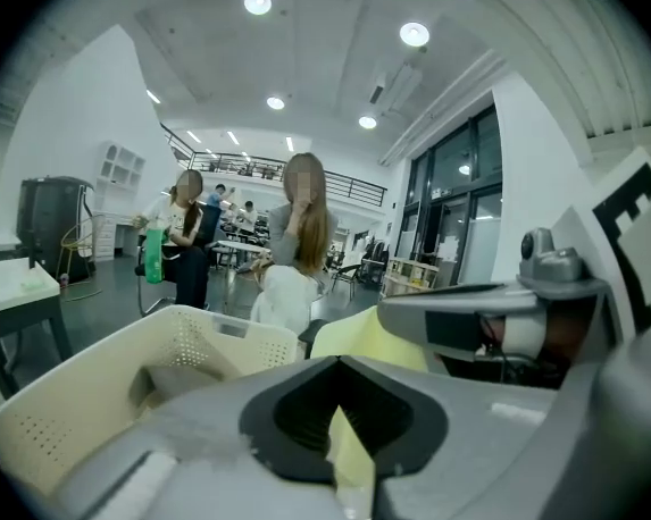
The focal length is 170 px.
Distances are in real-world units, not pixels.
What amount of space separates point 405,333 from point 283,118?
6.75 m

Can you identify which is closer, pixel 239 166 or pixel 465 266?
pixel 465 266

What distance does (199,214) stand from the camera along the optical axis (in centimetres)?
110.7

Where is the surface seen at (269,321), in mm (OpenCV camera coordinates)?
(-237, 260, 684)

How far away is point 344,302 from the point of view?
108.35 inches

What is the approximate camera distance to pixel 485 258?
2129mm

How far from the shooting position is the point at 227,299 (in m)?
1.79

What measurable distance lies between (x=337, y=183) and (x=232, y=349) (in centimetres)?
622.7

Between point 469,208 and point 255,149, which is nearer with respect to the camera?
point 469,208

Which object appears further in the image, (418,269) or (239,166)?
(239,166)

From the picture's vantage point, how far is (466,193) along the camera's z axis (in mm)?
2587

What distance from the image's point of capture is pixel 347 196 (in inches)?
226.24

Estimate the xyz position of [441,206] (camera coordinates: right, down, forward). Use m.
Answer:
(2.579, -1.250, 3.328)

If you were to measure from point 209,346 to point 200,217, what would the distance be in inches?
47.36

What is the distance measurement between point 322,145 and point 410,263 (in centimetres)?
553.1

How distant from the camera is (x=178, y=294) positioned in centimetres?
86.9

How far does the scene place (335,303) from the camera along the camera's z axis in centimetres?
263.4

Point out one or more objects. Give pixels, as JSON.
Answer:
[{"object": "grey towel", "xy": [180, 379]}, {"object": "yellow towel", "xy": [351, 451]}, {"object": "basket", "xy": [74, 399]}]
